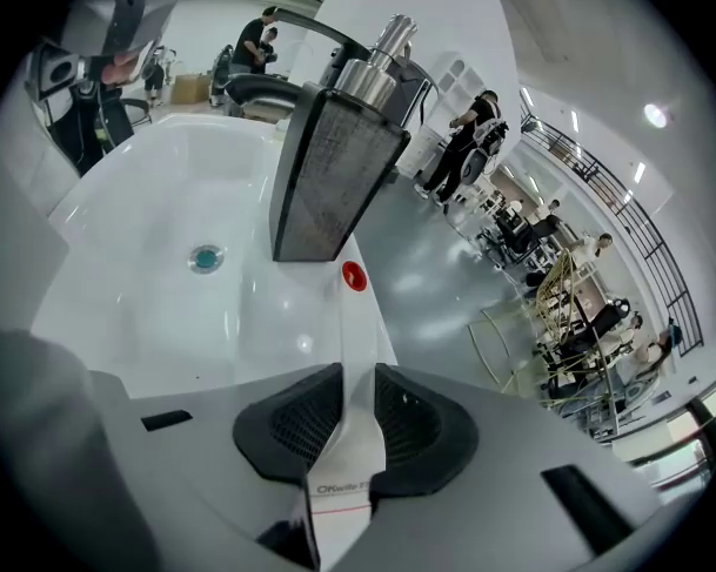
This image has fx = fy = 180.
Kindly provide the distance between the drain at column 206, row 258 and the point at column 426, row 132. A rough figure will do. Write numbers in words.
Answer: two hundred sixty-five centimetres
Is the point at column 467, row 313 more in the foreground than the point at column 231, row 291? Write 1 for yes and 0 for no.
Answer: 0
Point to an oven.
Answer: no oven in this image
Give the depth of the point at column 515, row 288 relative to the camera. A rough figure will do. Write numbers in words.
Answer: one hundred ninety-seven centimetres
